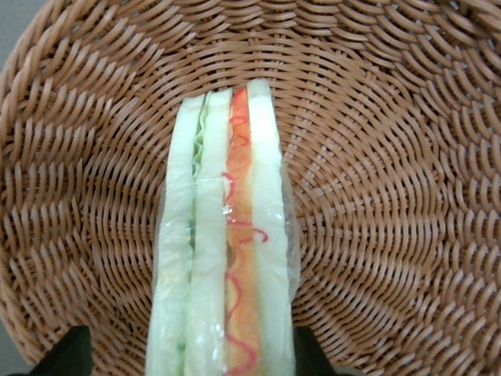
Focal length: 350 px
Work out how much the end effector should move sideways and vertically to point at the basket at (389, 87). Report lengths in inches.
Right 4 inches, up 5 inches

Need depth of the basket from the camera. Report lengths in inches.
Approximately 7 inches

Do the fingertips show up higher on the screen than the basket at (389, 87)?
No

